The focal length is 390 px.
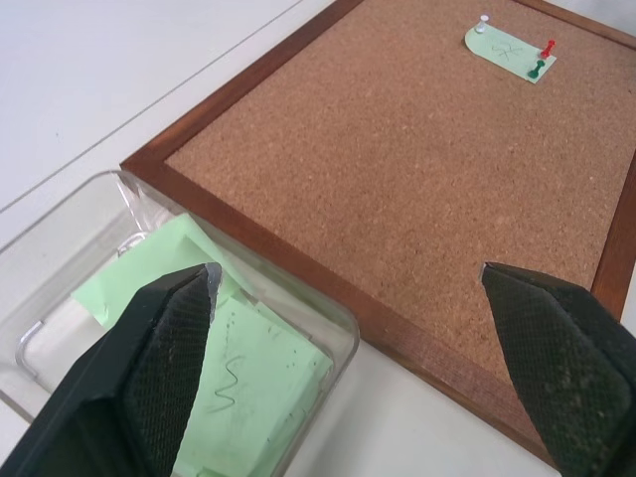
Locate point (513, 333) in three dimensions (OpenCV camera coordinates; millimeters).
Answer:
(45, 21, 88)

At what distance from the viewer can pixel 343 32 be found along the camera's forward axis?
1.101 ft

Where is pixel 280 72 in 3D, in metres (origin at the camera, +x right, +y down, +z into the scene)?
(-0.029, -0.132, 0.303)

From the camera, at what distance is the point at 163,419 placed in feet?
0.226

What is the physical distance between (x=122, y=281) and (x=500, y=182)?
234mm

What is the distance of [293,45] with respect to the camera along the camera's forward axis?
1.047 ft

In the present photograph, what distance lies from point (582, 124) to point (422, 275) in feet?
0.650

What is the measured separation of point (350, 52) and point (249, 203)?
0.565 feet

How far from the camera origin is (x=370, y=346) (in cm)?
20.3

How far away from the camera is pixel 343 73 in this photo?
30.8cm

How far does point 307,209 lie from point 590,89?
27.1cm

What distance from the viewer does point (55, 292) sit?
210 millimetres

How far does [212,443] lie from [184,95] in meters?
0.249

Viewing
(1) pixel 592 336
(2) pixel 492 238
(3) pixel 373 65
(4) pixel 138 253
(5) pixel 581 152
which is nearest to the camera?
(1) pixel 592 336

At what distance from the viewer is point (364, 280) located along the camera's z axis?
21.8cm

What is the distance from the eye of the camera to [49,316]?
20.3 cm

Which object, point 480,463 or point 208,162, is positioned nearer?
point 480,463

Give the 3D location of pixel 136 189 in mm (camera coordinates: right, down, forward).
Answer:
(-113, -32, 242)

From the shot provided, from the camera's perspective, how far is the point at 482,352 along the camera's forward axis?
0.202 metres

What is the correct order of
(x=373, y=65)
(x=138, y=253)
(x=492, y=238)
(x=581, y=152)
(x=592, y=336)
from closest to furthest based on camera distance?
(x=592, y=336) → (x=138, y=253) → (x=492, y=238) → (x=581, y=152) → (x=373, y=65)

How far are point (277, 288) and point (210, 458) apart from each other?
8.7 centimetres

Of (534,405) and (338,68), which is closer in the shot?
(534,405)

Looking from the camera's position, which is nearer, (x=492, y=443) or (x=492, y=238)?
(x=492, y=443)
